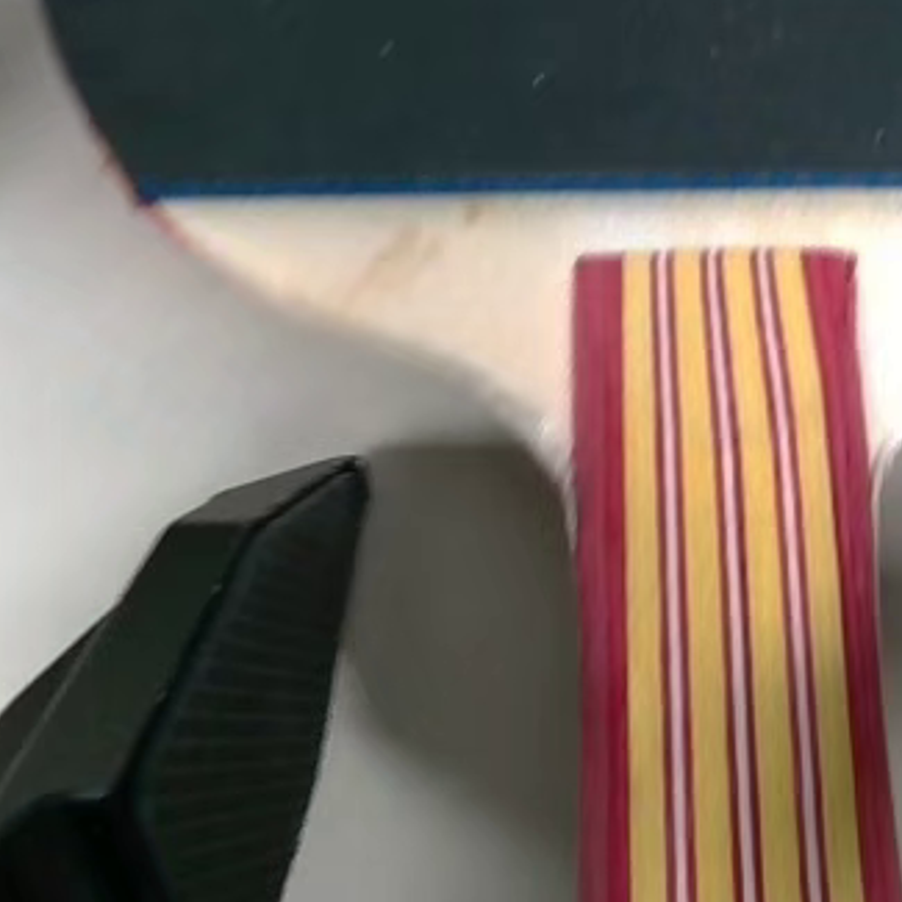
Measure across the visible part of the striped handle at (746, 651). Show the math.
True span ≈ 2.3 cm
Endpoints: (584, 657), (875, 648)
Span in pixels = √((875 − 584)² + (657 − 648)²) = 291 px
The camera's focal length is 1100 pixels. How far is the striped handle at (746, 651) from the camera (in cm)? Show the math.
Depth = focal length × true span / span in pixels = 1100 × 2.3 / 291 = 8.7 cm
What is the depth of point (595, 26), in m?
0.116
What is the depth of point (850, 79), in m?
0.114
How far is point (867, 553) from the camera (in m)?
0.091
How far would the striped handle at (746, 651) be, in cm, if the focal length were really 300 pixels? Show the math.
Depth = focal length × true span / span in pixels = 300 × 2.3 / 291 = 2.4 cm
